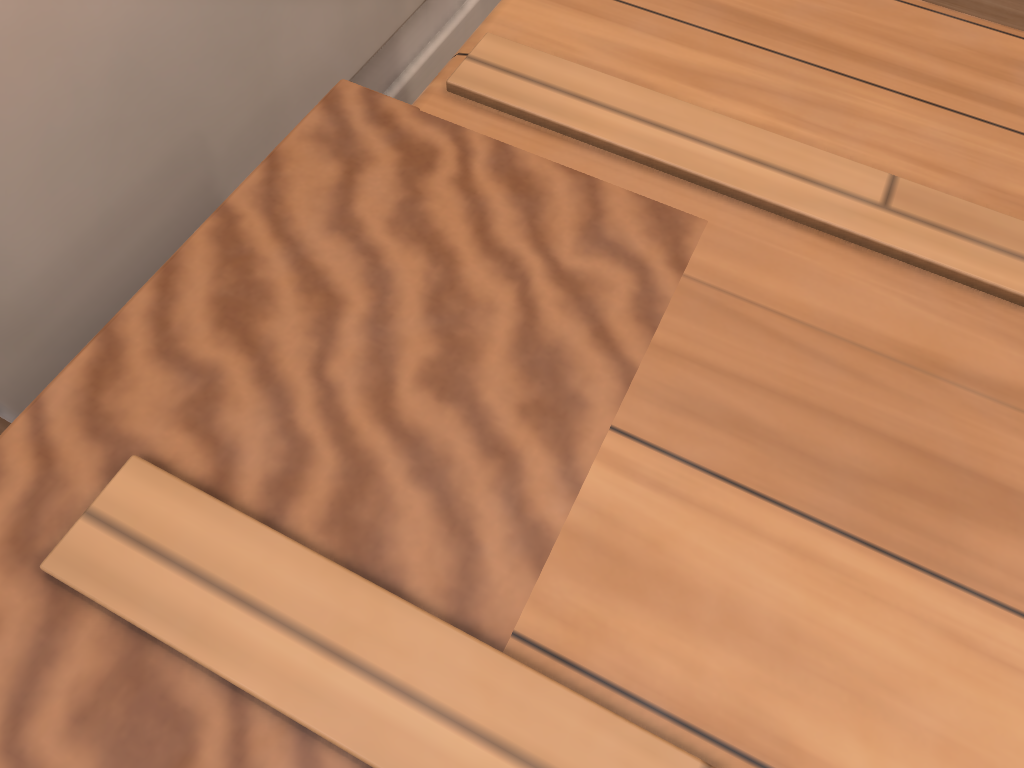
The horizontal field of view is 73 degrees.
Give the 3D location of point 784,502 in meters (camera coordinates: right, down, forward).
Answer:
(0.131, 0.057, 0.331)

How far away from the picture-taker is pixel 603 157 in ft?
1.437

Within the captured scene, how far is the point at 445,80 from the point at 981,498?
0.402m

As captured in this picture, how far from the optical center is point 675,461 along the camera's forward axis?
1.113ft

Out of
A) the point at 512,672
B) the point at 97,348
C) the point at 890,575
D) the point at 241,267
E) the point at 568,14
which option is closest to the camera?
the point at 512,672

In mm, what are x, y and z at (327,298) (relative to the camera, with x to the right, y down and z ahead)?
(-101, -47, 378)

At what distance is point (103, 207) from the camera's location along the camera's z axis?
0.507 meters

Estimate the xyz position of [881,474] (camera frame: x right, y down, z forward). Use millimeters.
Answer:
(183, 45, 340)

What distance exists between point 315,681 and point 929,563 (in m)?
0.279

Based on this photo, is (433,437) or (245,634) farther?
(433,437)

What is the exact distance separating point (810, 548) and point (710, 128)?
0.270m

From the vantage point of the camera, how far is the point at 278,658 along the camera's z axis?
282 mm

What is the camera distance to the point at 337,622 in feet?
0.951

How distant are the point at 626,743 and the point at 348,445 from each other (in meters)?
0.180

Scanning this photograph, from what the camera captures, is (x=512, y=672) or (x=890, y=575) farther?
(x=890, y=575)

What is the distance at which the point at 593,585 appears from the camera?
309mm

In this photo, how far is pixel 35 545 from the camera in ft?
1.012

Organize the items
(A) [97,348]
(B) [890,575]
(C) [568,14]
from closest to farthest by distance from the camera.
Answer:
(B) [890,575] → (A) [97,348] → (C) [568,14]

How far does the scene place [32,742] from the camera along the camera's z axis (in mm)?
272

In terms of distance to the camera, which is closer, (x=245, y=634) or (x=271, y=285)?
(x=245, y=634)

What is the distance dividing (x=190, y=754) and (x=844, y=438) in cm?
32.8

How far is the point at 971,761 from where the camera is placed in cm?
28.0

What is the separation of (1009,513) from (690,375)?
0.537 feet
